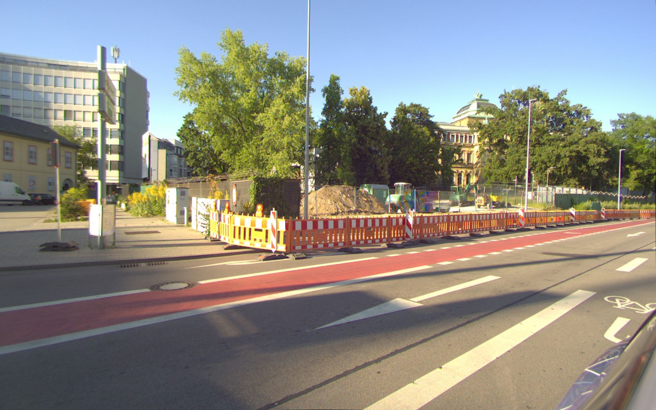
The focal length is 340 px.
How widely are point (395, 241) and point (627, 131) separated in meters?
88.9

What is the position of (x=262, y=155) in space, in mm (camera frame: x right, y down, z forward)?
(-7559, -5386, 41666)

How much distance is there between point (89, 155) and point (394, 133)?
2136 inches

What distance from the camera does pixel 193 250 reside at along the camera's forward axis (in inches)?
395

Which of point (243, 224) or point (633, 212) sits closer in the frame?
point (243, 224)

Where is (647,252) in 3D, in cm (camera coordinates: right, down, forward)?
(998, 152, 1043)

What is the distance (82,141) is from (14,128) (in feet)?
57.2

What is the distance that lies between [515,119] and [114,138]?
79.7 meters

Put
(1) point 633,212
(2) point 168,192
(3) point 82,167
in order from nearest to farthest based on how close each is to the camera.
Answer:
(2) point 168,192
(1) point 633,212
(3) point 82,167

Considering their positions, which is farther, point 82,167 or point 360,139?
point 82,167

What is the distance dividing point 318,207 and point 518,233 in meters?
12.0

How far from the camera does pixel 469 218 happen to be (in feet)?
54.2

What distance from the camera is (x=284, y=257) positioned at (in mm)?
9451

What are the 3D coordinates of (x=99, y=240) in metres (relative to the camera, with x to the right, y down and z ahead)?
(-6.59, 1.11, 9.98)

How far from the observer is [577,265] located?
8212 mm

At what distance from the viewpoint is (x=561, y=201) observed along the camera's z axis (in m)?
41.3

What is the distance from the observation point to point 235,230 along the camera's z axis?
1308cm

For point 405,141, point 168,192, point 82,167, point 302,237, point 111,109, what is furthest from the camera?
point 82,167

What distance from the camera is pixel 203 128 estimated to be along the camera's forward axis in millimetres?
44268

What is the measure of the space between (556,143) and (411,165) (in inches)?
1187

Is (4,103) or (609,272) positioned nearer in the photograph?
(609,272)

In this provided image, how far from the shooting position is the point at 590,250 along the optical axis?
422 inches

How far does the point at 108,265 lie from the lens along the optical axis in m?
8.04
